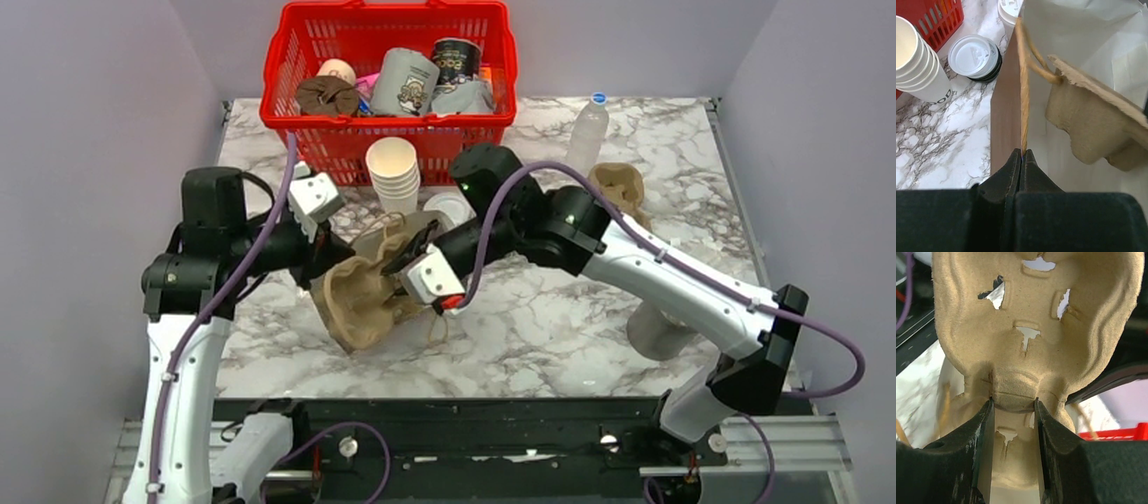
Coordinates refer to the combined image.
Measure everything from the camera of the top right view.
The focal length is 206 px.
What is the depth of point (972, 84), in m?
0.46
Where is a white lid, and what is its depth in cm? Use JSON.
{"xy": [974, 52], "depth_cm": 43.2}
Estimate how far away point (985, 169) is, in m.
0.42
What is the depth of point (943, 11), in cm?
40.4
